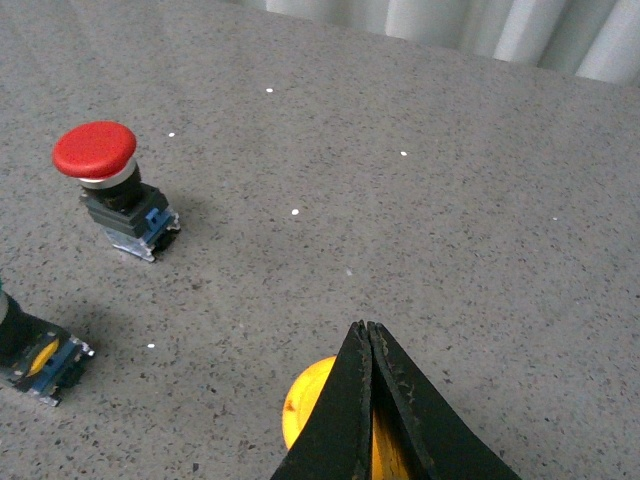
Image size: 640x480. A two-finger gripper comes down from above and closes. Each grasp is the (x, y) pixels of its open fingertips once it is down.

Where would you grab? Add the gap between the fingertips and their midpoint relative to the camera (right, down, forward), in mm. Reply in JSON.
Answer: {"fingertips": [[59, 200], [161, 160]], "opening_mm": 56, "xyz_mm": [-113, -36, 216]}

